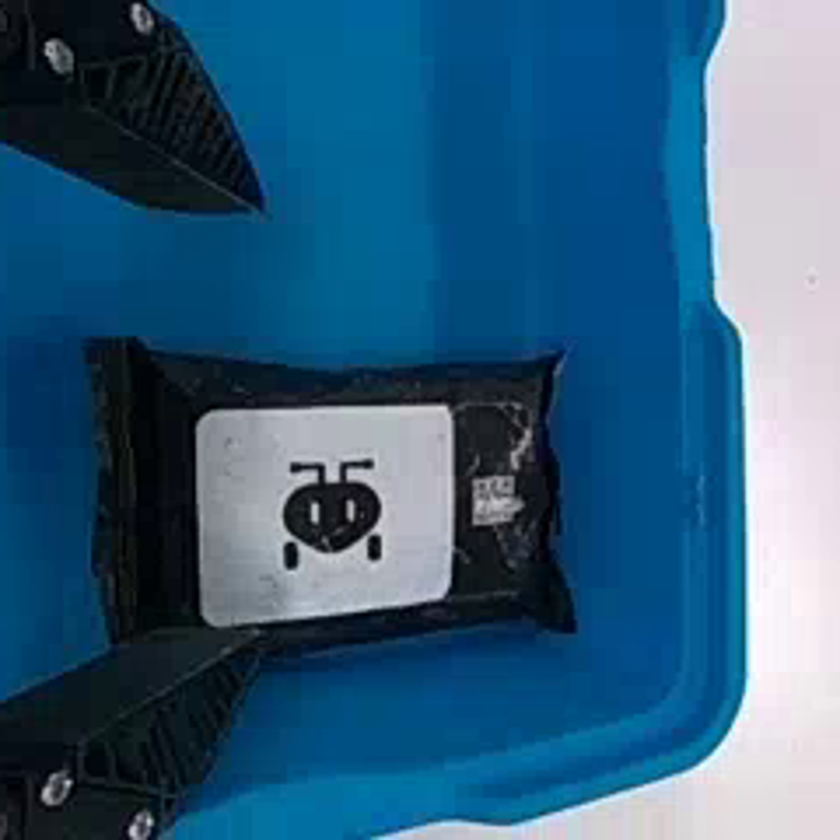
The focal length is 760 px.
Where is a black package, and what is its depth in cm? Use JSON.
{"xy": [323, 607], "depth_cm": 20.0}
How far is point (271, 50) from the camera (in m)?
0.23
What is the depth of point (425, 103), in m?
0.25
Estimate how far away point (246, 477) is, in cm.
18.9
